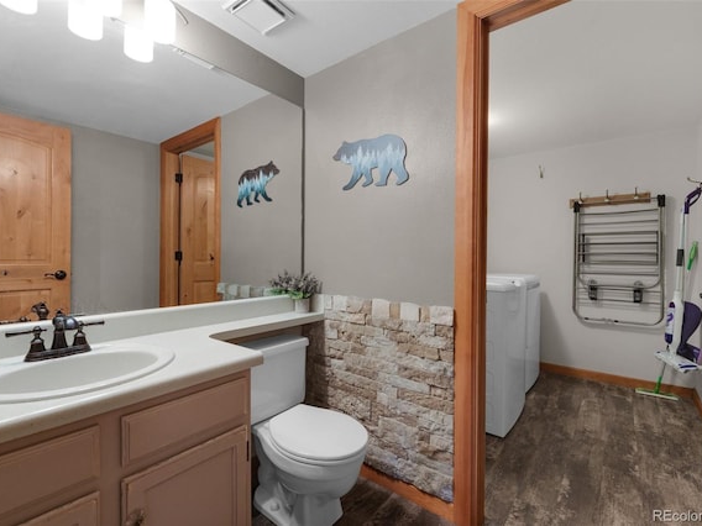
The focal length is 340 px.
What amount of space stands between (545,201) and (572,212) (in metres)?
0.28

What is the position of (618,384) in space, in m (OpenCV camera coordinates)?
(2.59, 1.18, 3.42)

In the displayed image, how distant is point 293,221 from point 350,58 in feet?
3.28

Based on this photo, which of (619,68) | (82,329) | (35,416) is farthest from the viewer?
(619,68)

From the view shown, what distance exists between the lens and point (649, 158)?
3.28 meters

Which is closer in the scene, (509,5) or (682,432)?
(509,5)

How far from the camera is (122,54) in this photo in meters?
1.42

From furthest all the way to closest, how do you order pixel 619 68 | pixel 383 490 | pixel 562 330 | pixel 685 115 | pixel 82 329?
pixel 562 330, pixel 685 115, pixel 619 68, pixel 383 490, pixel 82 329

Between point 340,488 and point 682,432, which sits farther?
point 682,432

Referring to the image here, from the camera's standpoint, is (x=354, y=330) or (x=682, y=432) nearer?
(x=354, y=330)

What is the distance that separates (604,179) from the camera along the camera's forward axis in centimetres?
347

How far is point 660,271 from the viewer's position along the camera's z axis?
10.7 ft

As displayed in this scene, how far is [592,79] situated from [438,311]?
6.53ft

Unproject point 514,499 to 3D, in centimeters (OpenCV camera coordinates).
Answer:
(84, 122, 179)

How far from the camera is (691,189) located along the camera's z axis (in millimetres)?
3116

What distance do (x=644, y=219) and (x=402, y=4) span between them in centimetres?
315

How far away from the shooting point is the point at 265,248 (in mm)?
2037

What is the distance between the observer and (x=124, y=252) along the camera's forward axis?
4.71 ft

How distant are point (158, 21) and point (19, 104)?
2.13ft

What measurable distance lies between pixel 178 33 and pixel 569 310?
407 cm

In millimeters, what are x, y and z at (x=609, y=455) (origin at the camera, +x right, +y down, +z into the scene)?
(1626, 1211, 2212)

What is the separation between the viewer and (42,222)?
1.20 meters

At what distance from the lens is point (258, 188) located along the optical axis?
201cm
